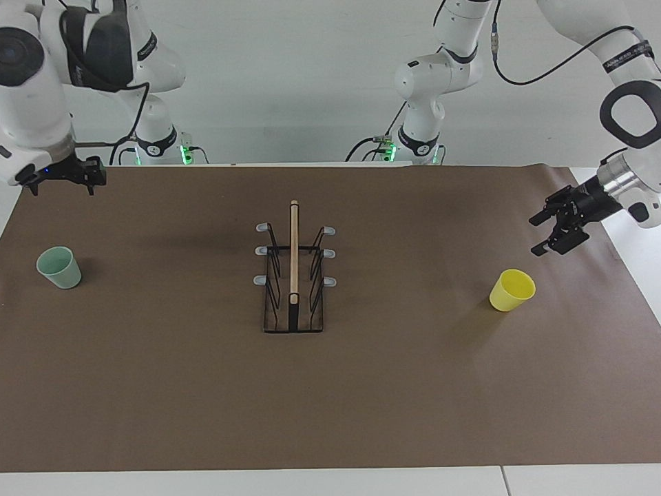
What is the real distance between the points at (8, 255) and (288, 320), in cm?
71.3
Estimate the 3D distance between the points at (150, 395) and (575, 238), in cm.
86.5
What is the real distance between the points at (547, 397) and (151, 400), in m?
0.81
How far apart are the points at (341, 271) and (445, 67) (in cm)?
60.2
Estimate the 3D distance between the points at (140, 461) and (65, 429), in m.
0.16
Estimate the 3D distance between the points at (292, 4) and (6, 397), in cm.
143.4
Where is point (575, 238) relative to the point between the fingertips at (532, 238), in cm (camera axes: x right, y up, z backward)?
1.6, -0.4, 10.9
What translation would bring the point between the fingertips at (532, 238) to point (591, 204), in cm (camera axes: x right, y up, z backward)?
3.4, 5.7, 12.4
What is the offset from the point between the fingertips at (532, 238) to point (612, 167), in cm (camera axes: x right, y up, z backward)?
4.8, 11.7, 15.4
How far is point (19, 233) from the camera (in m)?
1.08
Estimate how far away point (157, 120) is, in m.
1.22
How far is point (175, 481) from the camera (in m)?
0.77
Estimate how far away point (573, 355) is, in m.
0.93
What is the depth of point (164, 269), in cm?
102.9
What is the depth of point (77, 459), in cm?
78.7
